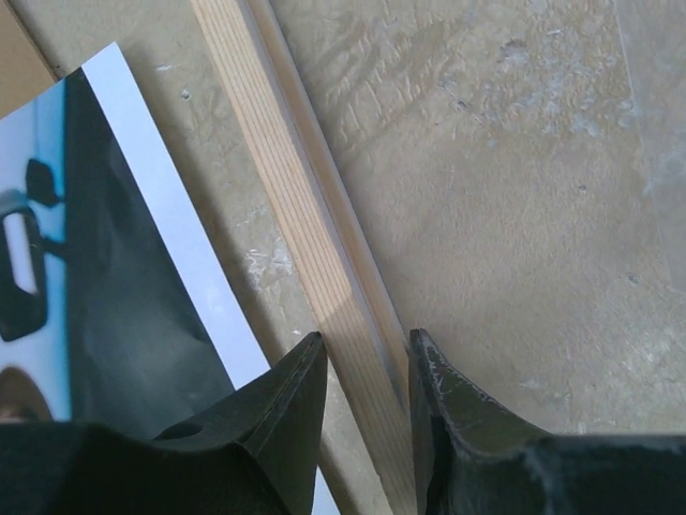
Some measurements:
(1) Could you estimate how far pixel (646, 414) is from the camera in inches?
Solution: 5.2
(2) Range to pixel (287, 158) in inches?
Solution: 5.6
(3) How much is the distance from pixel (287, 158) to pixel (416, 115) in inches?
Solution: 1.7
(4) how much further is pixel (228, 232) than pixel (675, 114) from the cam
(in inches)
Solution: 1.7
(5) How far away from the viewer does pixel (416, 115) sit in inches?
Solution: 5.9
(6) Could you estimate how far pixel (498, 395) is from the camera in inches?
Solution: 5.7
